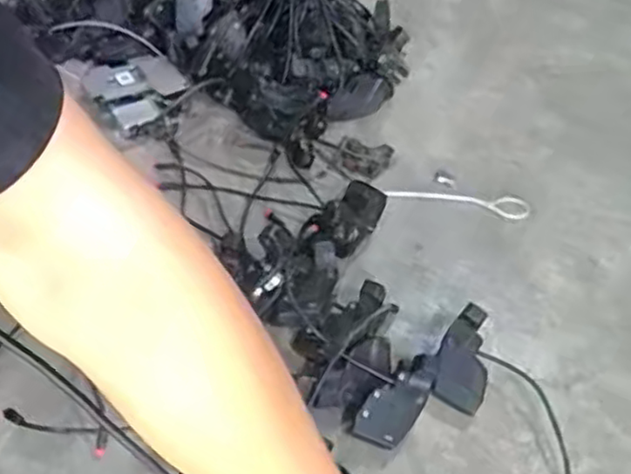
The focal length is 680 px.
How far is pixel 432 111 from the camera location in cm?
77.4

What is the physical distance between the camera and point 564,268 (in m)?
0.628

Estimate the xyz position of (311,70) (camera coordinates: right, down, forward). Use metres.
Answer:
(-0.005, -0.170, 0.707)

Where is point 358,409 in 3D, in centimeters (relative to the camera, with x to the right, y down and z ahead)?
(3.2, 12.7, 49.7)

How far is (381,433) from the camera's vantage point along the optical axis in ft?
1.616

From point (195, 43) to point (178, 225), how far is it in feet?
1.674

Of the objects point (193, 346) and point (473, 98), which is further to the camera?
point (473, 98)

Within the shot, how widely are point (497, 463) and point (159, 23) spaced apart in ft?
1.811

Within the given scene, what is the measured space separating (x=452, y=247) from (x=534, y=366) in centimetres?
13.2

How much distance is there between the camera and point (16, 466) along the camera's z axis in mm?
478

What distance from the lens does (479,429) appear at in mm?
523

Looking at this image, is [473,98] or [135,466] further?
[473,98]

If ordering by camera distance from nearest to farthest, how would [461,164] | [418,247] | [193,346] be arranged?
[193,346] → [418,247] → [461,164]

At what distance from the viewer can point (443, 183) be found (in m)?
0.684

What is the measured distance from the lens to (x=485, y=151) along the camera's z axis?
0.725 m

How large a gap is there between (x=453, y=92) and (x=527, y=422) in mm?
398

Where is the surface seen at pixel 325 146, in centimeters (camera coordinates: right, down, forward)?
(1.0, -9.1, 69.5)

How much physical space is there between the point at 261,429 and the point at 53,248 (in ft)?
0.381

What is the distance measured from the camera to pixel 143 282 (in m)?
0.243

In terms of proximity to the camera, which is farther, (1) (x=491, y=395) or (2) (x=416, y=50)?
(2) (x=416, y=50)

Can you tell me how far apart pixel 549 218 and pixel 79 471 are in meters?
0.473

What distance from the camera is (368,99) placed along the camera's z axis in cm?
74.2

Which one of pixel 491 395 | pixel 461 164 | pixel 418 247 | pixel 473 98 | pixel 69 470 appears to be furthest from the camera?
pixel 473 98
